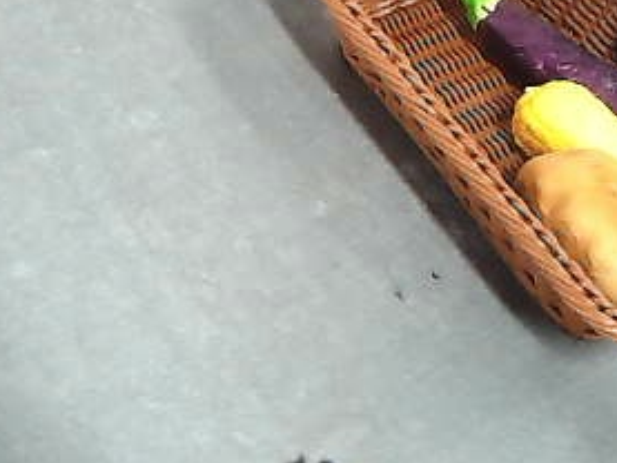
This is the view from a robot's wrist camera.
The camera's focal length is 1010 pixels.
Which sits closer to the camera, the spot at pixel (379, 241) or the spot at pixel (471, 56), in this frame? Tell me briefly.
Going with the spot at pixel (379, 241).

How far away from the viewer does the brown-orange oval potato at (600, 219) sit? In cm, please. Roughly is fine. Tell me briefly.
Close to 48 cm.

Quick check: how far is the brown-orange oval potato at (600, 219) from the spot at pixel (110, 399)? In cm, please. Roughly is fine. Tell me briefly.
roughly 24 cm

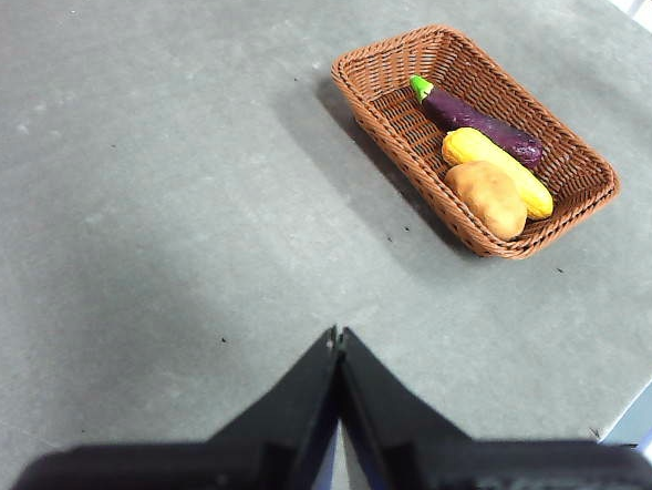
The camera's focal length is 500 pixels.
Which sits closer to the camera, the table at (143, 197) or the spot at pixel (135, 414), in this frame? Tell me briefly.
Going with the spot at pixel (135, 414).

How far away from the viewer does the spot at pixel (356, 23) sit? In cm, please. Roughly is fine. Tell me briefly.
Close to 70 cm.

Quick check: how far is the spot at pixel (539, 218) from the table at (143, 197)? In cm, please. Roughly is fine. Tell me briefly.
roughly 40 cm

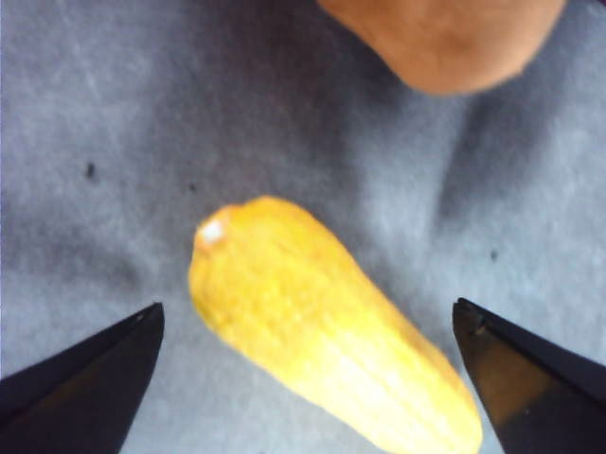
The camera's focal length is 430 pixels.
Which sits closer to the camera, the spot at pixel (485, 130) or the corn cob at (322, 350), in this frame? Tell me briefly.
Going with the corn cob at (322, 350).

How far away from the viewer does the spot at pixel (41, 257) sit? In cm, please. Roughly is fine. Tell me briefly.
Close to 13 cm.

Quick check: how far is the potato at (445, 43) from the spot at pixel (138, 192)? In cm, please. Roughly is fine. Tell me briefly.
roughly 10 cm

